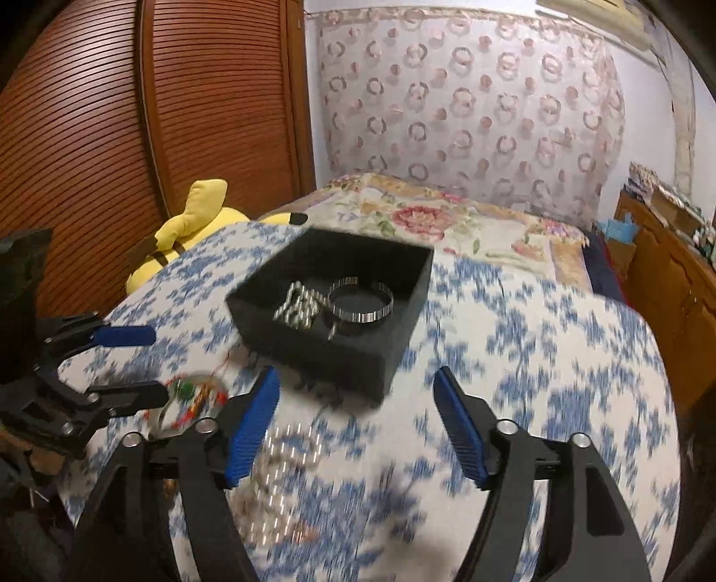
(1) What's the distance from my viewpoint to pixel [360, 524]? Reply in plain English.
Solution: From the lens, pixel [360, 524] is about 11.9 cm away.
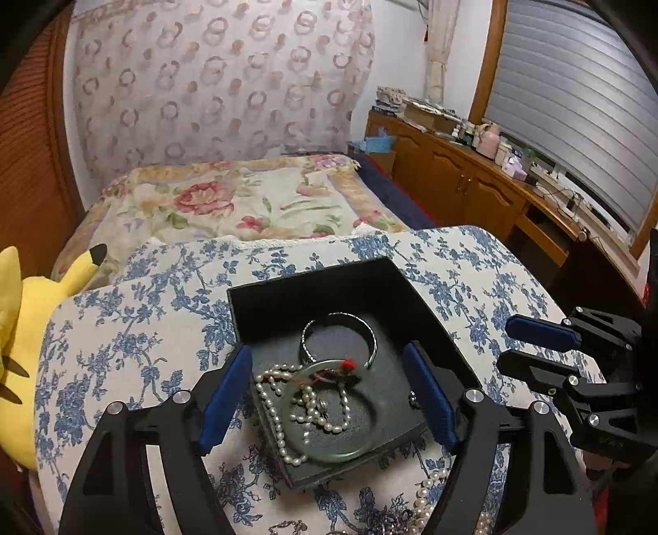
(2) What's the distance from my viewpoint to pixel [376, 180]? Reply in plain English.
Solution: From the lens, pixel [376, 180] is about 114.7 cm away.
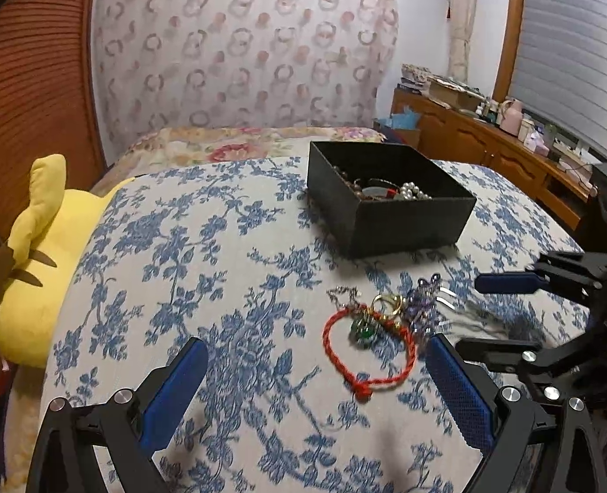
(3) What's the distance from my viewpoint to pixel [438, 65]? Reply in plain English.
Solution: From the lens, pixel [438, 65] is about 175.5 cm away.
